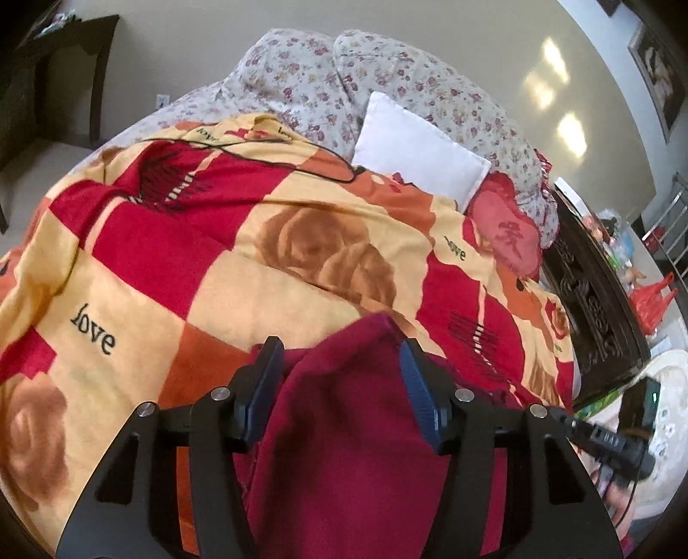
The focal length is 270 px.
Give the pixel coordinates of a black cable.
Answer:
(322, 176)

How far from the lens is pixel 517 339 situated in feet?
1.342

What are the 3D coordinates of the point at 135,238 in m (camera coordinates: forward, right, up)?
(0.176, -0.177, 0.036)

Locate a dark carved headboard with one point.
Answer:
[594, 310]

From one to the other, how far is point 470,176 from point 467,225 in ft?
0.963

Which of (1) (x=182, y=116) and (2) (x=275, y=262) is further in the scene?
(1) (x=182, y=116)

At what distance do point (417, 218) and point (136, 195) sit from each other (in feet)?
1.325

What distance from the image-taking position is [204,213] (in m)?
0.251

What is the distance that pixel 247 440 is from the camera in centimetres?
6.4

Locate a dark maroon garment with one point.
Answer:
(353, 430)

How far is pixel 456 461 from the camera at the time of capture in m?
0.052

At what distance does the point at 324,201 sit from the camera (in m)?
0.292

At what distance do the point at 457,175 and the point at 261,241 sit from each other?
0.619 meters

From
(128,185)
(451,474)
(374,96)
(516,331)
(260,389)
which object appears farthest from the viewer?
(374,96)

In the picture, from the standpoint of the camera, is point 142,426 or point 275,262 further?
point 275,262

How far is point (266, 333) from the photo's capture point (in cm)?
19.2

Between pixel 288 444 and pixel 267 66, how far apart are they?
2.632ft

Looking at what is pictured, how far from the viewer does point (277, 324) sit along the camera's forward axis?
0.648ft

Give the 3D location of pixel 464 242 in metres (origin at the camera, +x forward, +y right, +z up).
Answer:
(0.458, 0.238, 0.070)

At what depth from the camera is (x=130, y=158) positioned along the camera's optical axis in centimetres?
23.8
